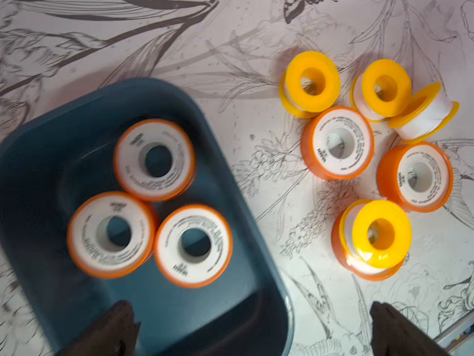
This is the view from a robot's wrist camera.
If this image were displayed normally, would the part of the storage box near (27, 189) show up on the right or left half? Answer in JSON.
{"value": "left"}
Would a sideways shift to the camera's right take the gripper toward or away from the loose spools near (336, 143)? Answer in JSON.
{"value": "toward"}
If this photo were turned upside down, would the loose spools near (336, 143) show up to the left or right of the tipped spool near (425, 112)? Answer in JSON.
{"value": "right"}
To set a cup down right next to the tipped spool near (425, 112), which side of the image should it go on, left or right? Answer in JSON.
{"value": "right"}
